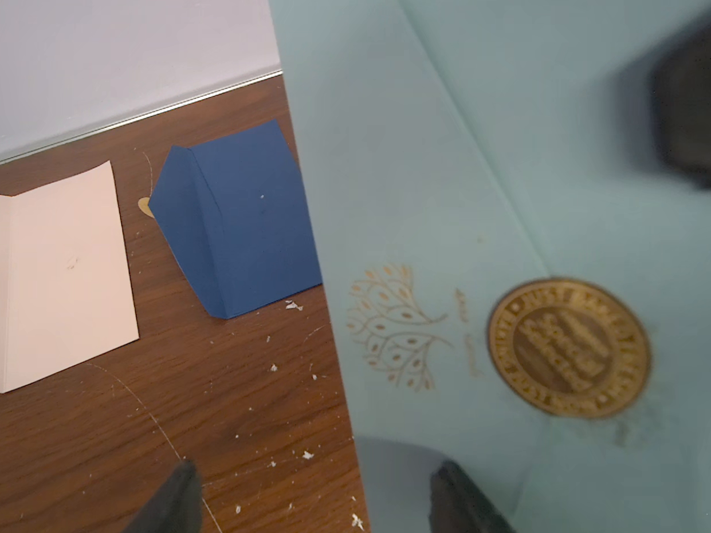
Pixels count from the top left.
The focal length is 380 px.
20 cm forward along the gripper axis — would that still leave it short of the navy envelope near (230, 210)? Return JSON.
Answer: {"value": true}
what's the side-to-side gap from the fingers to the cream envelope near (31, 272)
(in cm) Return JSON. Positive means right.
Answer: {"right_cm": -27.2}
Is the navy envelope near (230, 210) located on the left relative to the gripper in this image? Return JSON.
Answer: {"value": true}
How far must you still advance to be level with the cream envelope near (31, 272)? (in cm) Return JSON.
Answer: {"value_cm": 26.2}
